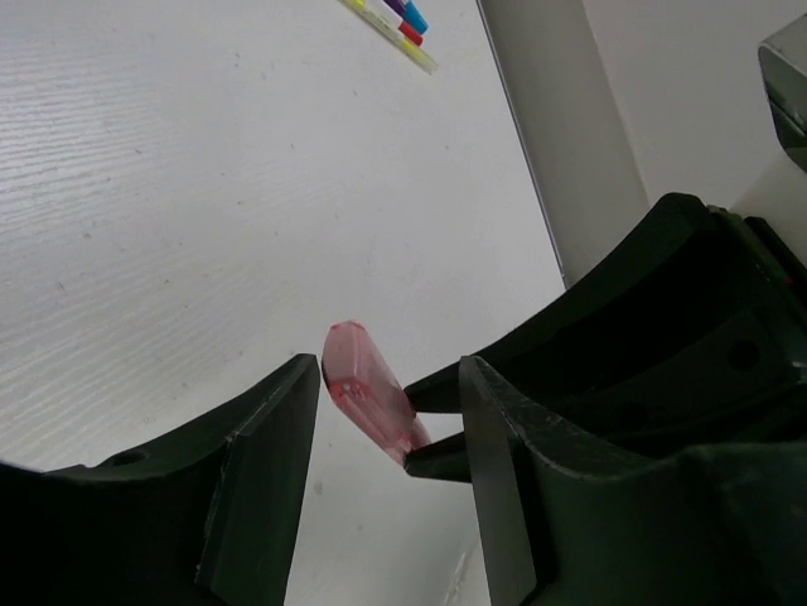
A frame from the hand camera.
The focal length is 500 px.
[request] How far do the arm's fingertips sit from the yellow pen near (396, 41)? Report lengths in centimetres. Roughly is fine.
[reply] 36 centimetres
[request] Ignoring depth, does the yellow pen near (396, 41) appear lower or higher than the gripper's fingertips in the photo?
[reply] higher
